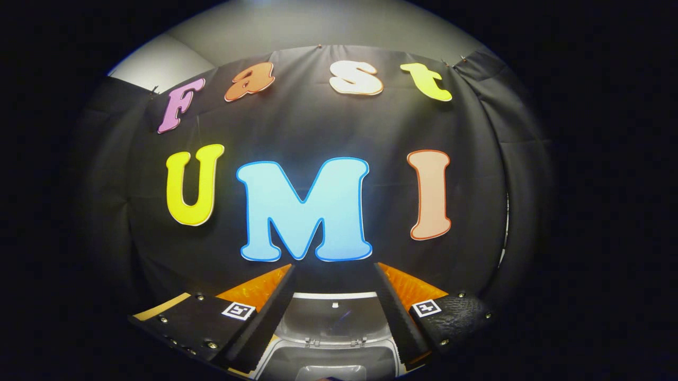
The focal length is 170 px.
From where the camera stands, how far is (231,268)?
15.33 inches

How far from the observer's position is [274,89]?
423mm

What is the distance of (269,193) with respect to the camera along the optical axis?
39.3 centimetres

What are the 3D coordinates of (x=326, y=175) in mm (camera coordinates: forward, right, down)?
(400, -22, -49)

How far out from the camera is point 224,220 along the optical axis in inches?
15.49

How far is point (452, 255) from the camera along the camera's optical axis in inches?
16.50

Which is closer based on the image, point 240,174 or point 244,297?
point 244,297

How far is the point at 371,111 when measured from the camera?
42.2cm

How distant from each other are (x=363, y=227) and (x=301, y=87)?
0.502 m

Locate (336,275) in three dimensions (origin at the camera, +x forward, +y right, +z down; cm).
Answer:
(39.6, 0.4, 24.1)

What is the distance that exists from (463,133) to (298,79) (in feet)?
1.961

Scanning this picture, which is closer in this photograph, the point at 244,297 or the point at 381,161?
the point at 244,297

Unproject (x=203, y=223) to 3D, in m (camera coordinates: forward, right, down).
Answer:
(0.389, -0.395, 0.098)

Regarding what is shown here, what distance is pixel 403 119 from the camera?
42.1 centimetres

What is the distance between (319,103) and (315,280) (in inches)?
21.83

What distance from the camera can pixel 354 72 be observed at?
43.2cm

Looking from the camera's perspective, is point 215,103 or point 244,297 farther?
point 215,103

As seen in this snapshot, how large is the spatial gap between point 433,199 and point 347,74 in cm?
52.3

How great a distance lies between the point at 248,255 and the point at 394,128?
22.15 inches

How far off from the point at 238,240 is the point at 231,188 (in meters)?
0.161

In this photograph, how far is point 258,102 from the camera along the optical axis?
419 millimetres
